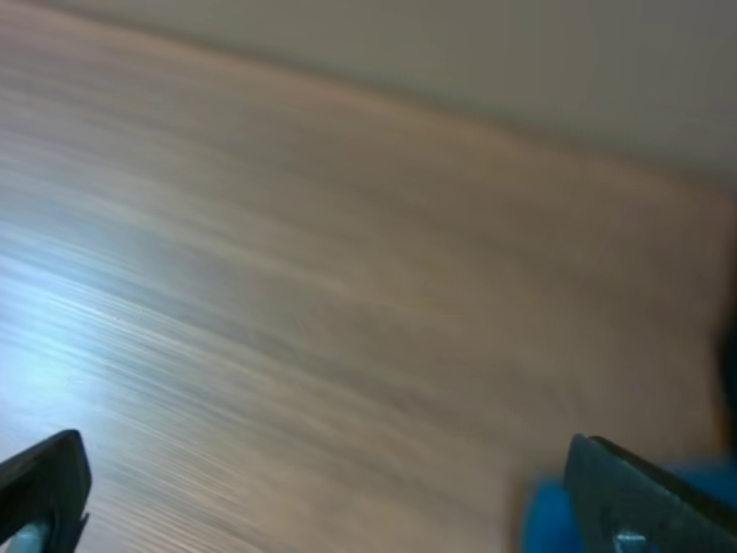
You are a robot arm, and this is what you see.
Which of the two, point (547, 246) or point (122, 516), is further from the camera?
Point (547, 246).

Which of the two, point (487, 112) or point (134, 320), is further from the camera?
Point (487, 112).

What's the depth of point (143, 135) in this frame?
About 37.6 centimeters.

